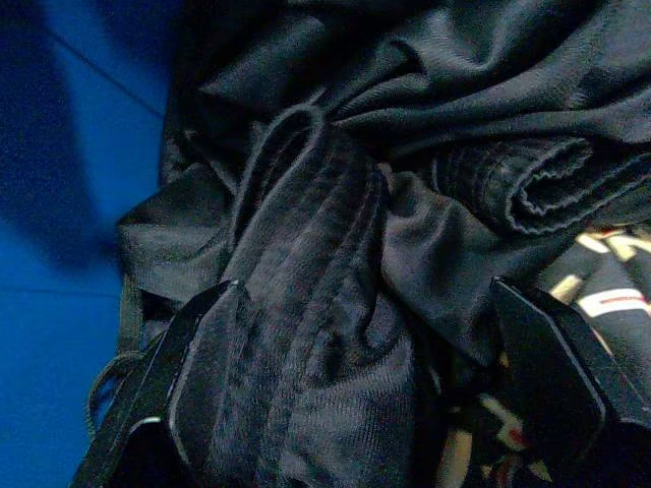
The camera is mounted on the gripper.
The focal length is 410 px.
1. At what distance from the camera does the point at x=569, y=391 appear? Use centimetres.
about 7.6 cm
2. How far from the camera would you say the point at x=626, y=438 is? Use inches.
about 2.7 in
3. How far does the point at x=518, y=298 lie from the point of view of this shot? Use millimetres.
about 92 mm
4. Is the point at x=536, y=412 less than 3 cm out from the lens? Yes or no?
no
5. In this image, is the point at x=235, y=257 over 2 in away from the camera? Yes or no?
yes
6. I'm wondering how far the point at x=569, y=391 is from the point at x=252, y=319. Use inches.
about 3.0 in
